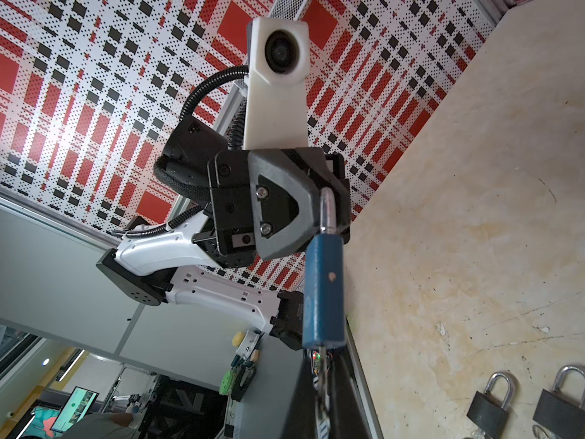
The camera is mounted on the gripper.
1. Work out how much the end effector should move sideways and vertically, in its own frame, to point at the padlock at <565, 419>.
Right: 212 mm, down: 149 mm
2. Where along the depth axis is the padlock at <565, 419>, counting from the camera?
221 mm
